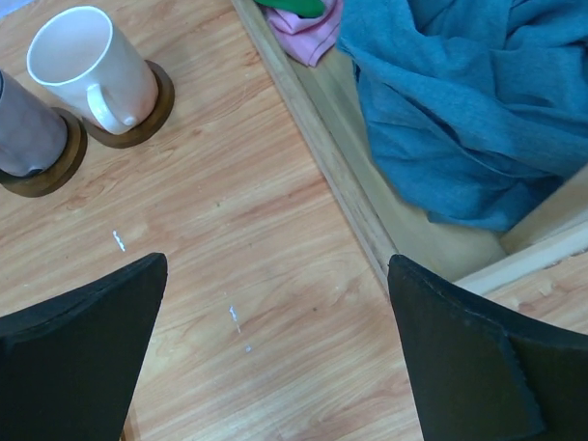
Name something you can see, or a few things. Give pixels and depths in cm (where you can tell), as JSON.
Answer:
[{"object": "blue cloth", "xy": [468, 102], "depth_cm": 22.1}, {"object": "wooden rack rail", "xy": [314, 131], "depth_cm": 30.6}, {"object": "pink cup", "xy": [87, 68]}]

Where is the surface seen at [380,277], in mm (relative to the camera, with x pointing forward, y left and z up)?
(310, -71, -47)

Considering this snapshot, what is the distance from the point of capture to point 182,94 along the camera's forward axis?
413mm

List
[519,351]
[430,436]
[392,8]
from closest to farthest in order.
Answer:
[519,351] → [430,436] → [392,8]

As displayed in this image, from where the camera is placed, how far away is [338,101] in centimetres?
36.5

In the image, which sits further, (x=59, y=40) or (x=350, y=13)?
(x=59, y=40)

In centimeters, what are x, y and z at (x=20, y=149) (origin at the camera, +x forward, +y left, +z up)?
(36.3, 26.9, 7.0)

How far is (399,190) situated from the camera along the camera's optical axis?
306mm

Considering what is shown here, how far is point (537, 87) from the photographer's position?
0.23 m

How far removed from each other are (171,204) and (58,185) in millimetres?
140

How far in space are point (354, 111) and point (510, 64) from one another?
14.7cm

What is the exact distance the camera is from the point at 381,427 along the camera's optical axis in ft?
0.92

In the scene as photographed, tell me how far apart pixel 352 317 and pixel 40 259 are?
1.057ft

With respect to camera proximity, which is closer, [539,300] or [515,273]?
[515,273]

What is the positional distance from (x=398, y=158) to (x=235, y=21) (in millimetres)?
270

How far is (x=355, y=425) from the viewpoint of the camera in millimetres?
282

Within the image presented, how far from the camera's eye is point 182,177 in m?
0.38

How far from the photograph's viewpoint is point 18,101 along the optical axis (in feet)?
1.15
